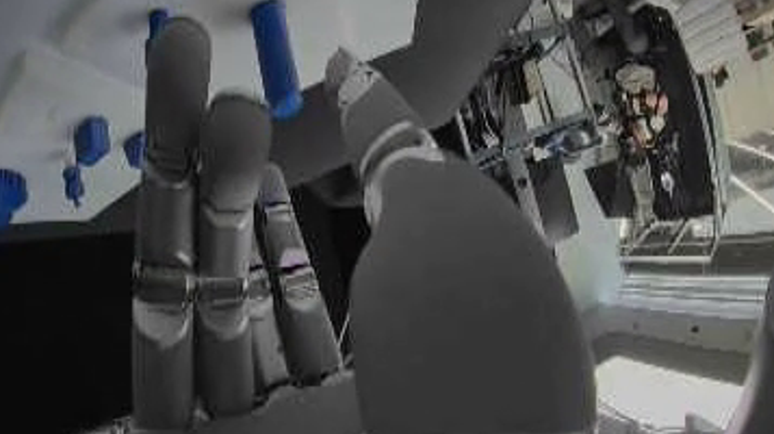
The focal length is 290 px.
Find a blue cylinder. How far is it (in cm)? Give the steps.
Pixel: (280, 83)
Endpoints: (265, 0), (287, 117)
Span in pixels = √((287 − 265)² + (117 − 0)²) = 119 px
Physical span ≈ 4.6 cm
Distance from the camera = focal length × physical span / span in pixels = 290 × 4.6 / 119 = 11.2 cm
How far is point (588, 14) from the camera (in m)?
1.810
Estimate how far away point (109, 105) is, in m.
0.128
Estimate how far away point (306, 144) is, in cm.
40.0
